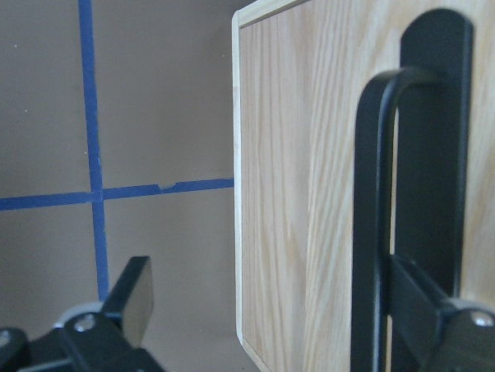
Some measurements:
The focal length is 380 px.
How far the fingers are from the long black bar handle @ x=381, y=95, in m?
~0.080 m

